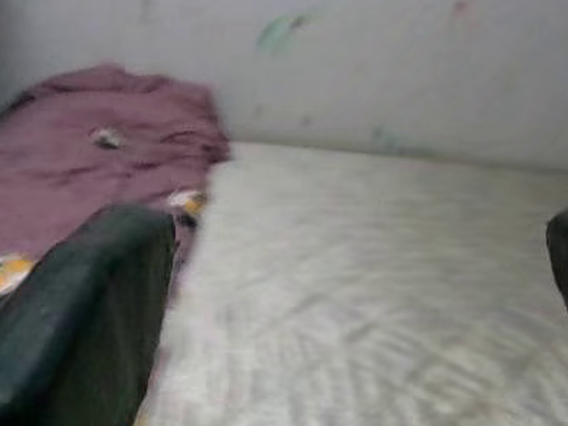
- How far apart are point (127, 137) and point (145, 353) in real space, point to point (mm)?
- 1114 millimeters
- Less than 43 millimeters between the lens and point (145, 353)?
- no
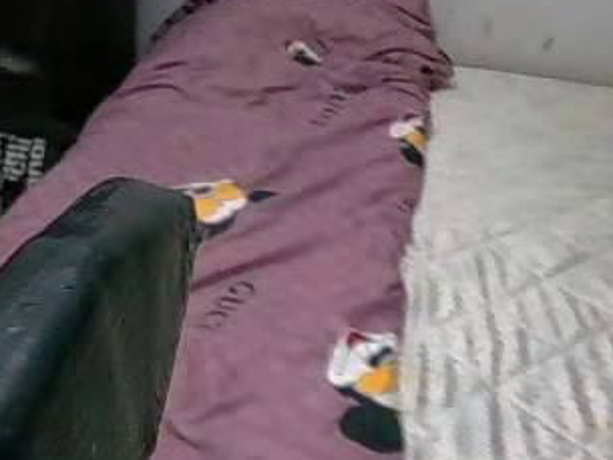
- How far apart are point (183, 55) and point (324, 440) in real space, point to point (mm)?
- 753 millimeters
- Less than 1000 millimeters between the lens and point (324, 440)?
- yes
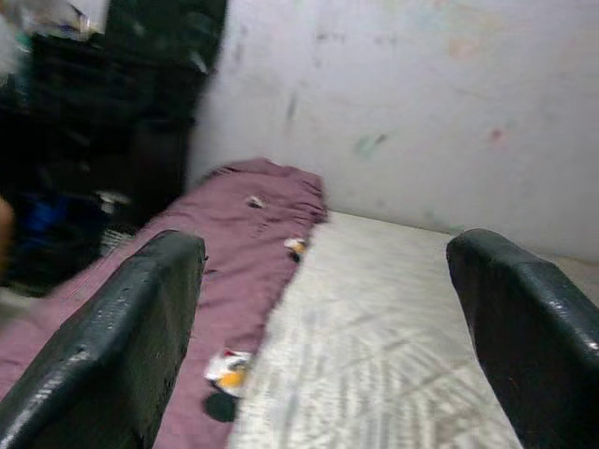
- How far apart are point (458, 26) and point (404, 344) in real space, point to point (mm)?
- 978 millimeters
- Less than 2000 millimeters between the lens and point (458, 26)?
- yes
